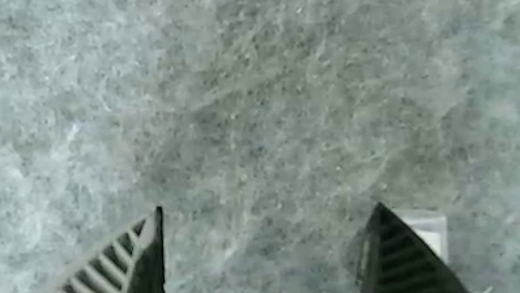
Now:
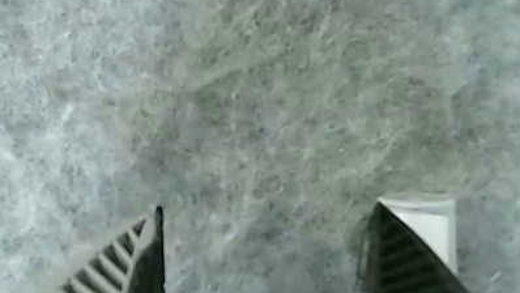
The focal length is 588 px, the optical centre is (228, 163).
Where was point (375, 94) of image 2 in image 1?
[369, 115]
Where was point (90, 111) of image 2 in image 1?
[95, 131]
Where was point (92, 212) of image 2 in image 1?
[95, 229]
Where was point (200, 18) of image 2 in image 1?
[201, 42]
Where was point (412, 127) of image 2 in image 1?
[405, 146]
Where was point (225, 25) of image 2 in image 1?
[225, 48]
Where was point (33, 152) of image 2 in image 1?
[39, 170]
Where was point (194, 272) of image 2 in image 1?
[194, 287]
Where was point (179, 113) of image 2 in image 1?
[180, 133]
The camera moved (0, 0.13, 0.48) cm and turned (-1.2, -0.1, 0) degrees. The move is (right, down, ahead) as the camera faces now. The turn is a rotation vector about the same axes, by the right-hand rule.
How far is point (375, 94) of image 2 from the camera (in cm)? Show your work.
Match in image 1: (369, 115)
Lens distortion: small
Without the rotation = (369, 115) rotated by (1.2, 0.1, 0) degrees = (370, 103)
Shift in y = 103 - 94 = 9 px, too small to triangulate
Depth ≈ 13.1 cm
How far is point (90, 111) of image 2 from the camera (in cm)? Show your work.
Match in image 1: (95, 131)
Lens distortion: small
Without the rotation = (95, 131) rotated by (1.2, 0.1, 0) degrees = (96, 119)
Shift in y = 119 - 111 = 8 px, too small to triangulate
Depth ≈ 13.1 cm
